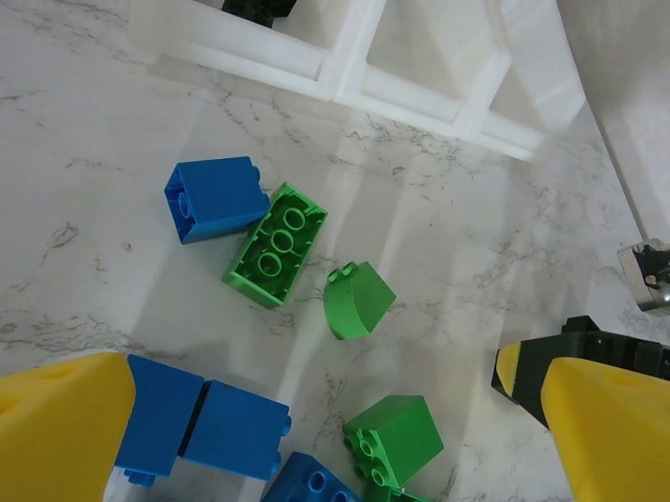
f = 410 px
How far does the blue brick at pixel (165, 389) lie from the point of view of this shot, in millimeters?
Around 161 mm.
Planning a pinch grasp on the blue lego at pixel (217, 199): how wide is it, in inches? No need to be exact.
About 2 in.
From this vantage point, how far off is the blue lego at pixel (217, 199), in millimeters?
The blue lego at pixel (217, 199) sits about 197 mm away.
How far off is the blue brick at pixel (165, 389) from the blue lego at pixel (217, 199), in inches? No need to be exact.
~3 in
